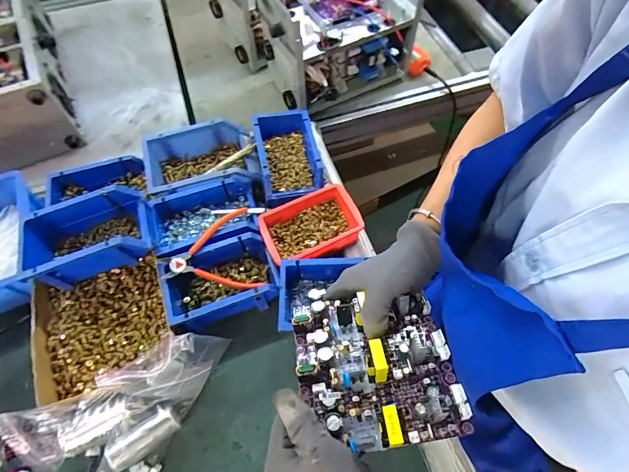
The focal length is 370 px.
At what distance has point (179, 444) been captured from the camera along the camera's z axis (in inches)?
19.17

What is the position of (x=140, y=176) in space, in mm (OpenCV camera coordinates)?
(-303, -104, 653)

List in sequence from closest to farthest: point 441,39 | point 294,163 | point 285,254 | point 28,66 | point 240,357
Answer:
point 240,357
point 285,254
point 294,163
point 28,66
point 441,39

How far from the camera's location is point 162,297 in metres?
0.52

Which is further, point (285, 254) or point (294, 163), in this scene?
point (294, 163)

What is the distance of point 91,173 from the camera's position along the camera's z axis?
0.64m

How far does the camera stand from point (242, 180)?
0.62 meters

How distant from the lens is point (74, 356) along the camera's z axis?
19.98 inches

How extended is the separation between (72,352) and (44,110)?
452 millimetres

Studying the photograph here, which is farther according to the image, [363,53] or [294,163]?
[363,53]

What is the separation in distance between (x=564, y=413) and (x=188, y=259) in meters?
0.45

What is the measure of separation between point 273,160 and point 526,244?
48.4cm

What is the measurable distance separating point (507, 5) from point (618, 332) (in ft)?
4.98

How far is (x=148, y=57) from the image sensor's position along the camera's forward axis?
36.01 inches

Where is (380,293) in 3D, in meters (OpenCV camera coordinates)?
(0.064, 0.056, 0.359)

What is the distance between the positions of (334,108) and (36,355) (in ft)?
2.16

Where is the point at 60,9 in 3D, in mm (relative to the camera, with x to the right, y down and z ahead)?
(-684, -610, 1016)

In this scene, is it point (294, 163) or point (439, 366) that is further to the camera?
point (294, 163)

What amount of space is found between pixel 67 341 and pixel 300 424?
0.39 m

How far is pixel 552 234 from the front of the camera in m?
0.23

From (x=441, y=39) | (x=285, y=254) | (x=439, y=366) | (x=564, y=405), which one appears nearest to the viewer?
(x=564, y=405)

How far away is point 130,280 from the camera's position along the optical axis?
54.5cm

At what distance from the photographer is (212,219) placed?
0.61 metres
